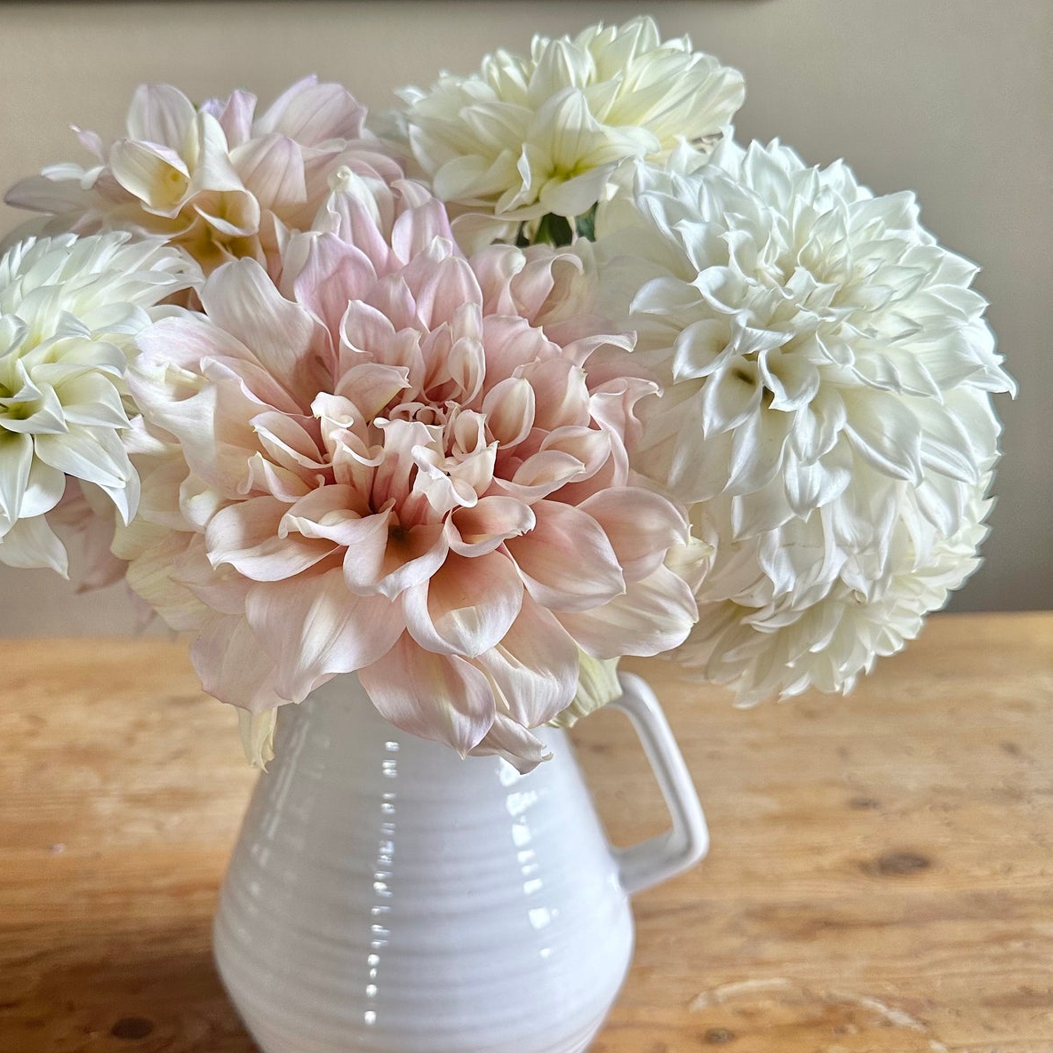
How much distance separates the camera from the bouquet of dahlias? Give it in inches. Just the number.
21.7
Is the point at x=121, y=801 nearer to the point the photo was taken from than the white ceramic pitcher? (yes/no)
No.
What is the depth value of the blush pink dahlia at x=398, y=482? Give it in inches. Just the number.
21.1
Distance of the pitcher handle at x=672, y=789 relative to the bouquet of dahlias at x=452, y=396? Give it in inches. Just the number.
9.7
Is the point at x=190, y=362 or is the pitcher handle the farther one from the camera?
pitcher handle
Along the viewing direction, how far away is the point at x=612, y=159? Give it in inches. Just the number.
24.3
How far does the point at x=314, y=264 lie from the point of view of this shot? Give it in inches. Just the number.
21.5
